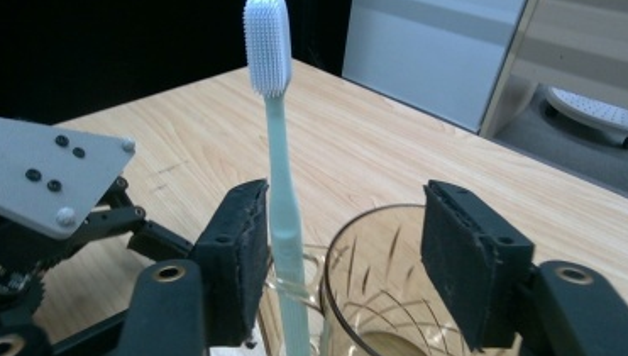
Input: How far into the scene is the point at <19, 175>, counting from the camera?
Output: Close to 12.2 cm.
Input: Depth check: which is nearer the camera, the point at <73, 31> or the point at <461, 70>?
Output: That's the point at <73, 31>.
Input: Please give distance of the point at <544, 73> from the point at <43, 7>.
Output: Best guess: 158.4 cm.
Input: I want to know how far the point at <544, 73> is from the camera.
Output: Its depth is about 126.7 cm.
